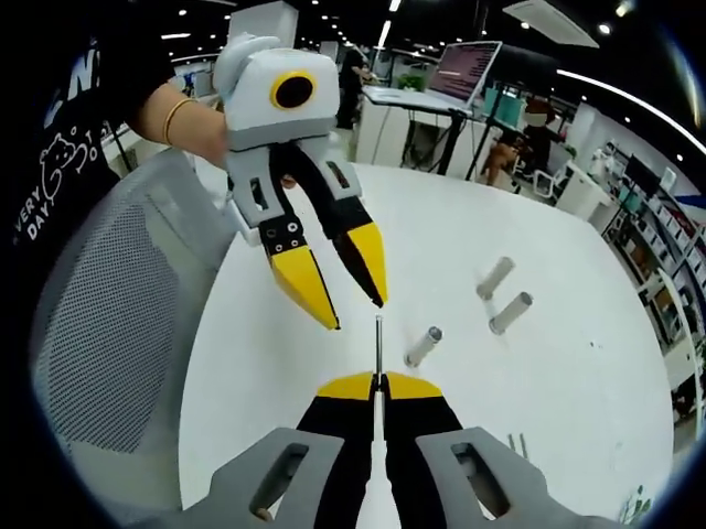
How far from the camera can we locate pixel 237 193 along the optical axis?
11.6cm

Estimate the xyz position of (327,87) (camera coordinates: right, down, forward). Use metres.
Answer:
(-0.025, -0.111, 0.109)

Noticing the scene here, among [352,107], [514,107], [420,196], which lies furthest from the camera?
[352,107]

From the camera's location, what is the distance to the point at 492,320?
265 mm

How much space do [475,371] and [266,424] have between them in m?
0.22

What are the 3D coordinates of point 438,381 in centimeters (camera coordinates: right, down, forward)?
(7.2, 11.4, 21.0)

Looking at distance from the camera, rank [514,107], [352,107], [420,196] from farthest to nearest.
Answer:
[352,107] → [514,107] → [420,196]

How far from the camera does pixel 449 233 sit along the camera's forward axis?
0.38 meters

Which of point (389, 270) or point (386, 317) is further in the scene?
point (389, 270)

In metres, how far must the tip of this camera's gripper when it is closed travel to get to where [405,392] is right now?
0.04

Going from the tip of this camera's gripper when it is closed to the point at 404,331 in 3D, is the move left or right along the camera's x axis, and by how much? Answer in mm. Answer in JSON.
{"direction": "right", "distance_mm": 35}

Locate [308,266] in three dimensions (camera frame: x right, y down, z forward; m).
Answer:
(-0.030, -0.002, 0.116)

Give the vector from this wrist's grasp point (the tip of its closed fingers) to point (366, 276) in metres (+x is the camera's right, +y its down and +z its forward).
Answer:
(-0.005, -0.058, 0.009)

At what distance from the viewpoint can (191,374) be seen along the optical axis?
16.9cm

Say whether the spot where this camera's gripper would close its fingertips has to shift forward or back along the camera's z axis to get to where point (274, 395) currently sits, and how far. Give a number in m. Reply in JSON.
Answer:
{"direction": "forward", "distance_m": 0.053}

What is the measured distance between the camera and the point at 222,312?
22.3 centimetres

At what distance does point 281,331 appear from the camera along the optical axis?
0.733 feet

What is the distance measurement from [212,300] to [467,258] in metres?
0.36

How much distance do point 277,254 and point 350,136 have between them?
3440mm

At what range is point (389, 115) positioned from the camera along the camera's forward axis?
165.7cm

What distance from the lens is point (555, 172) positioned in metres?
1.64

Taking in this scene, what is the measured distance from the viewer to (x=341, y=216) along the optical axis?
0.14 metres

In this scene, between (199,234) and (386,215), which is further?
(386,215)

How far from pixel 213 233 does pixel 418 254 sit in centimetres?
30.3

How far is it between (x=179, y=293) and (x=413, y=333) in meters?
0.30

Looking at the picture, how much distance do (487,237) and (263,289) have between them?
14.85 inches

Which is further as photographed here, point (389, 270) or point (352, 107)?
point (352, 107)
